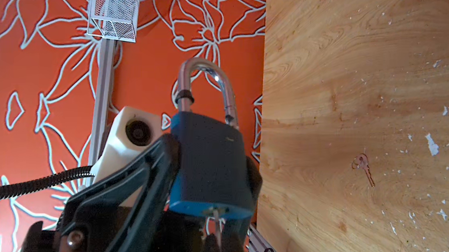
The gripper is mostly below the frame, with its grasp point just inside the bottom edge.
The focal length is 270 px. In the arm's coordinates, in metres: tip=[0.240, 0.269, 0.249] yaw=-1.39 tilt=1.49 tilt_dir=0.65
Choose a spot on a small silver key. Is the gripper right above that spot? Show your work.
Small silver key: at (216, 218)
Going straight down, the gripper lands at: (220, 246)
Offset right in the picture ≈ 0.001 m
Offset up in the picture ≈ 0.009 m
Picture right, in the arm's axes = (cos(yaw), sin(yaw)) = (cos(-1.39), sin(-1.39)) = (0.180, -0.984)
Picture up, in the arm's axes = (-sin(yaw), cos(yaw)) = (0.984, 0.180)
Move = offset right * picture right + offset up * picture up = 0.001 * (0.180, -0.984) + 0.009 * (0.984, 0.180) = (0.009, 0.001) m
New position = tip + move = (0.240, 0.269) + (0.009, 0.001) = (0.249, 0.270) m
Distance to move = sqrt(0.009^2 + 0.001^2) = 0.009 m
Lined up (within 0.02 m)? 0.009 < 0.02, so yes
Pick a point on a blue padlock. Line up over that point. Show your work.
Blue padlock: at (208, 160)
Going straight down, the gripper lands at: (220, 246)
Offset right in the picture ≈ 0.007 m (measured parallel to the ground, though from here the point appears left of the landing spot)
Offset up in the picture ≈ 0.027 m
Picture right, in the arm's axes = (cos(yaw), sin(yaw)) = (cos(-1.39), sin(-1.39)) = (0.180, -0.984)
Picture up, in the arm's axes = (-sin(yaw), cos(yaw)) = (0.984, 0.180)
Move = offset right * picture right + offset up * picture up = 0.007 * (0.180, -0.984) + 0.027 * (0.984, 0.180) = (0.028, -0.002) m
New position = tip + move = (0.240, 0.269) + (0.028, -0.002) = (0.268, 0.267) m
Distance to move = sqrt(0.028^2 + (-0.002)^2) = 0.028 m
Already lined up (within 0.02 m)? 0.028 >= 0.02, so no
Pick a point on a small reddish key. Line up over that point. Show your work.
Small reddish key: at (363, 166)
Going straight down, the gripper lands at: (220, 246)
Offset right in the picture ≈ -0.188 m (measured parallel to the ground, though from here the point appears right of the landing spot)
Offset up in the picture ≈ 0.117 m
Picture right, in the arm's axes = (cos(yaw), sin(yaw)) = (cos(-1.39), sin(-1.39)) = (0.180, -0.984)
Picture up, in the arm's axes = (-sin(yaw), cos(yaw)) = (0.984, 0.180)
Move = offset right * picture right + offset up * picture up = -0.188 * (0.180, -0.984) + 0.117 * (0.984, 0.180) = (0.081, 0.206) m
New position = tip + move = (0.240, 0.269) + (0.081, 0.206) = (0.321, 0.475) m
Distance to move = sqrt(0.081^2 + 0.206^2) = 0.221 m
Already lined up (within 0.02 m)? 0.221 >= 0.02, so no
